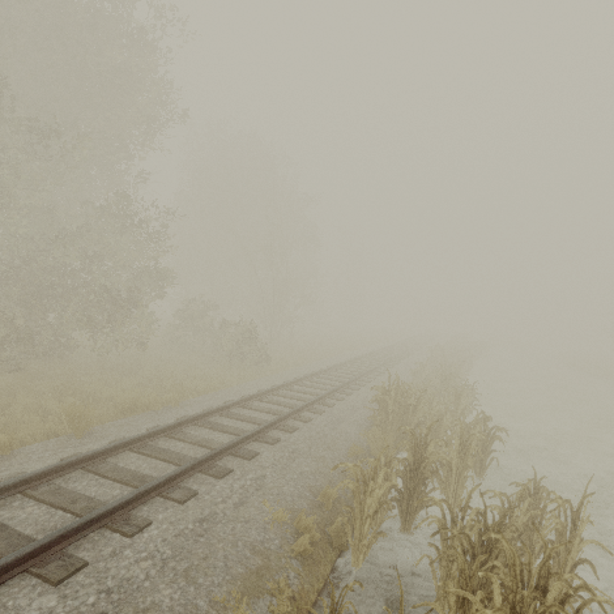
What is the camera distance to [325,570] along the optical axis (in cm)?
573

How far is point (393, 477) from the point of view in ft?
22.8

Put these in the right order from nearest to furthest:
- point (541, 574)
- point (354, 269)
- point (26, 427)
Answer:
point (541, 574)
point (26, 427)
point (354, 269)

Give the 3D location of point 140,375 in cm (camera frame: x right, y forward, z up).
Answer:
(-615, 1510, -256)

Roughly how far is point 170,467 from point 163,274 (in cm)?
1190

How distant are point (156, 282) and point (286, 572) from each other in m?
15.5

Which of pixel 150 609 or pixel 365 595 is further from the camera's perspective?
pixel 365 595

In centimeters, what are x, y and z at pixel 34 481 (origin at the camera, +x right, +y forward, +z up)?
(-393, 578, -252)

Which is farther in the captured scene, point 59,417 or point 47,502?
point 59,417

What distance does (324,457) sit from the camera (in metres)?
8.63

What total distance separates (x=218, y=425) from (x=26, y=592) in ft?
18.1

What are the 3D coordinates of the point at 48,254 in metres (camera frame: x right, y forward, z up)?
(-8.85, 14.27, 1.77)

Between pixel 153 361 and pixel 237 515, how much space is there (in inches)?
478

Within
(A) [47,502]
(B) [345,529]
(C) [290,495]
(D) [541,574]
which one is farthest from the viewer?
(C) [290,495]

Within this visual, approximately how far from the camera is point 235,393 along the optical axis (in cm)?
1323

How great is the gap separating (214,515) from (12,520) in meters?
2.51

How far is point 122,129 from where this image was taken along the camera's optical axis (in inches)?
661

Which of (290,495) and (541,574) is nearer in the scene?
(541,574)

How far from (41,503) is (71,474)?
0.90 meters

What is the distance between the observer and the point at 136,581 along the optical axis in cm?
431

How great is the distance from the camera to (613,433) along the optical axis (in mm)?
17181
